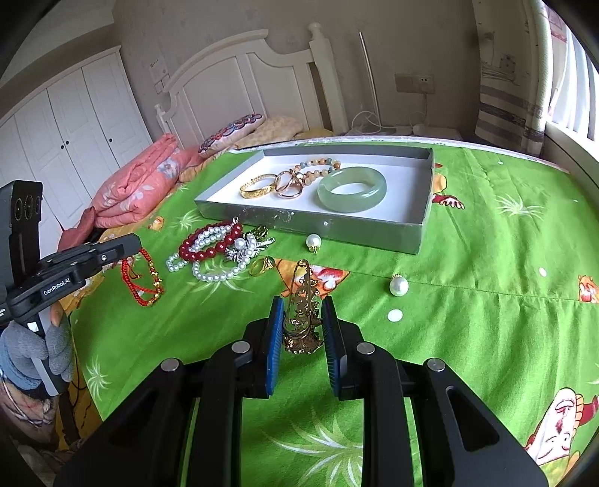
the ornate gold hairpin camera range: 12.4 centimeters
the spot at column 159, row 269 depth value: 25.6 centimeters
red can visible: N
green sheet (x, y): column 468, row 262
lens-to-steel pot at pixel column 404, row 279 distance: not in frame
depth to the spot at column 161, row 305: 20.6 centimeters
